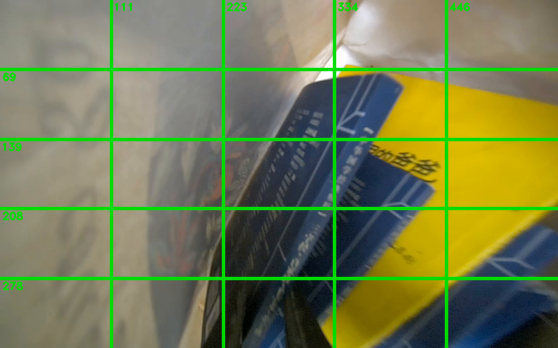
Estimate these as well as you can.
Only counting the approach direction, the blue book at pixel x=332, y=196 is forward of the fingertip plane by 0.008 m.
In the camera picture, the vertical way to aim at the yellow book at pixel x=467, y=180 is up.
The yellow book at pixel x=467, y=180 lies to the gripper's right.
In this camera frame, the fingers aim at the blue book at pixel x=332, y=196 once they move up.
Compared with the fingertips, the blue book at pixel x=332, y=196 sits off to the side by 0.026 m right.
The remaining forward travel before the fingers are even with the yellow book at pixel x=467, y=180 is 0.018 m.
